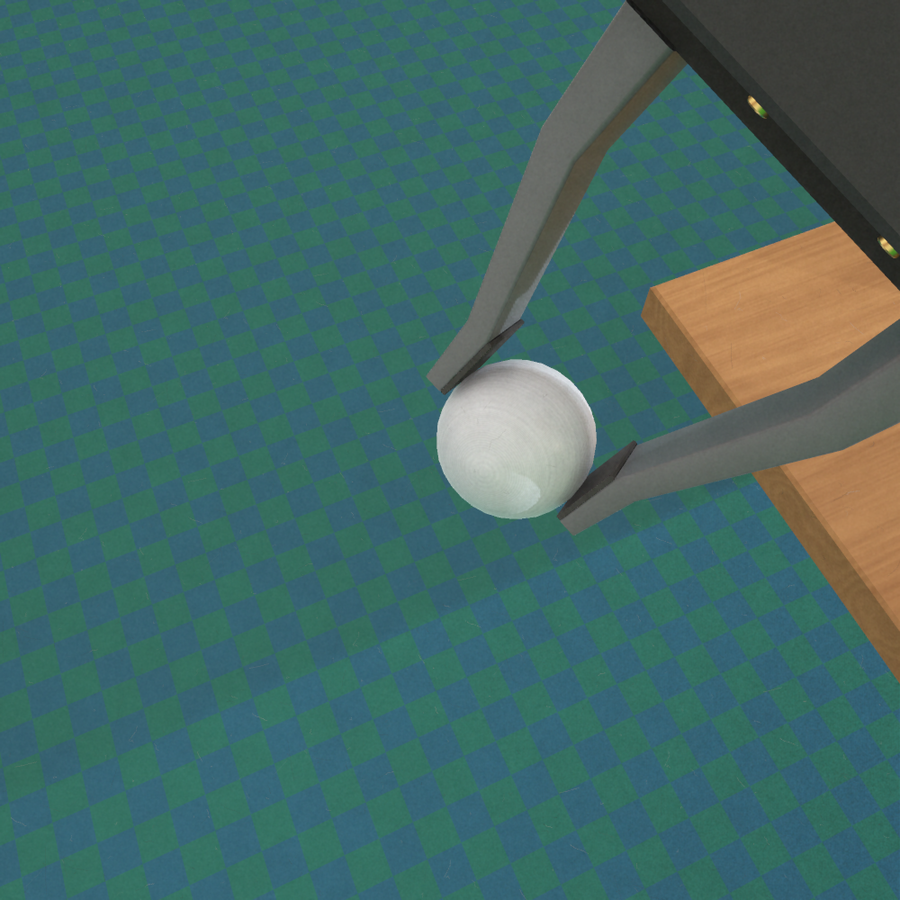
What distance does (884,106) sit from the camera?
132mm

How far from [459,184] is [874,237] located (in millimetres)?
1601

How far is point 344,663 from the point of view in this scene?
1195 millimetres

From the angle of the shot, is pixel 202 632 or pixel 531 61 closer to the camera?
pixel 202 632

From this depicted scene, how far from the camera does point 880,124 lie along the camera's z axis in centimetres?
13.3

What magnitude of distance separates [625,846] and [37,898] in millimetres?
755

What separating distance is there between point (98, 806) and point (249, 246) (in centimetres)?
100.1

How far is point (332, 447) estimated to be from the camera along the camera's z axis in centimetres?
137.1

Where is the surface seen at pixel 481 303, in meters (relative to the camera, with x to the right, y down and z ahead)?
(0.008, -0.035, 0.198)

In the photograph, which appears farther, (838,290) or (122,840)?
(122,840)

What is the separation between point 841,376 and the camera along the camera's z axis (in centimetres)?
17.8

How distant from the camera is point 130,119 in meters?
1.763

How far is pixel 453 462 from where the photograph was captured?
0.691 feet

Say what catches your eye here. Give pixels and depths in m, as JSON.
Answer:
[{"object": "ball", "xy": [516, 439], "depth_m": 0.201}]

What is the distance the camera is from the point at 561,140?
0.173 m

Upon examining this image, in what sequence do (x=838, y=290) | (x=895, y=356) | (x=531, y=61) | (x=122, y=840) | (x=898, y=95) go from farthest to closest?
(x=531, y=61) → (x=122, y=840) → (x=838, y=290) → (x=895, y=356) → (x=898, y=95)

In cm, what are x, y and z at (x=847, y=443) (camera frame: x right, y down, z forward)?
(8.3, -0.1, 17.2)

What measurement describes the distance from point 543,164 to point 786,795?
3.805ft
